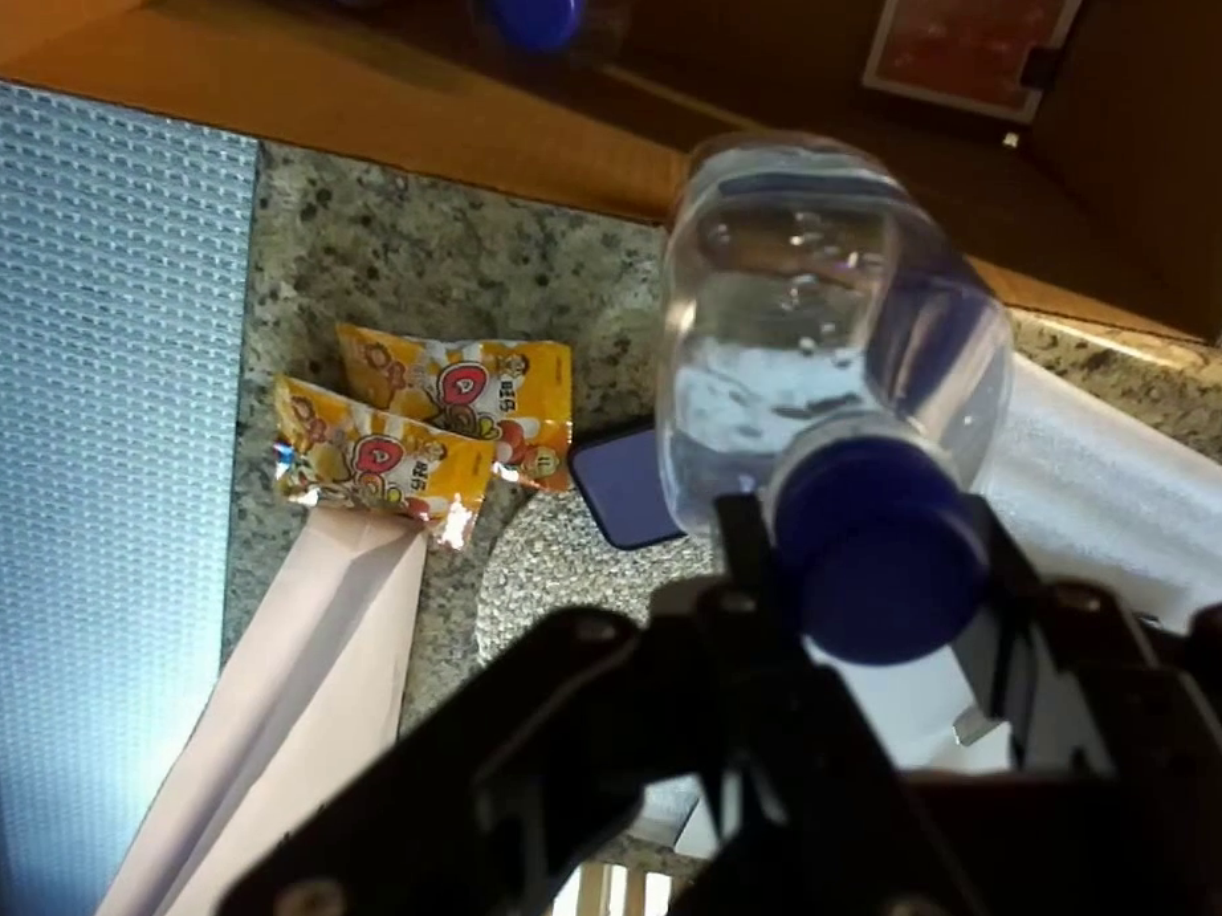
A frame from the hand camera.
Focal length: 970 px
> Quick check: width of the blue cap located at (879, 546)? (in cm) Say it as you would aloud.
three centimetres
